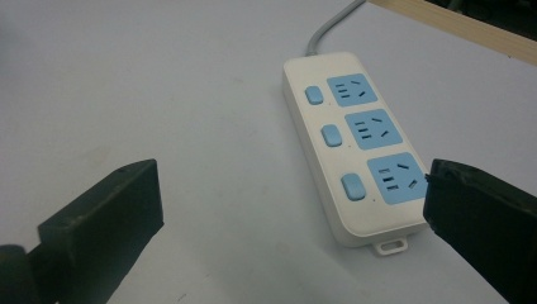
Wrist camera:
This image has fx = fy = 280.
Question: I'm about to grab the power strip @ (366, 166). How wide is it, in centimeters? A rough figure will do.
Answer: Looks like 7 centimeters.

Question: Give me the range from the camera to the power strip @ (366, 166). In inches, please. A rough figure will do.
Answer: The power strip @ (366, 166) sits about 7 inches away.

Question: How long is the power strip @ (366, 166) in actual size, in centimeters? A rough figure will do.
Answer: Roughly 17 centimeters at its longest.

